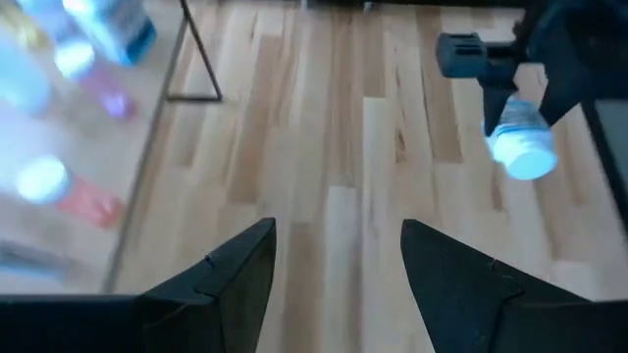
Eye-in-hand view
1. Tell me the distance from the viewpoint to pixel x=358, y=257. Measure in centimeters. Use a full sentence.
The distance from the camera to pixel x=358, y=257 is 36.8 cm.
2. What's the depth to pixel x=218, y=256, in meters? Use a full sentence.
The camera is separated from pixel x=218, y=256 by 0.075 m.
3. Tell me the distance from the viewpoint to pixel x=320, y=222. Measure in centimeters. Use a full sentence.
The camera sees pixel x=320, y=222 at a depth of 38.4 cm.
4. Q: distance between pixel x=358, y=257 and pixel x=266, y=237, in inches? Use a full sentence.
The segment joining pixel x=358, y=257 and pixel x=266, y=237 has a length of 11.6 in.
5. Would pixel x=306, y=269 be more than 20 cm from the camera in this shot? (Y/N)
Y.
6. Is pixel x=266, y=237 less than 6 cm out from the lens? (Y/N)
N.
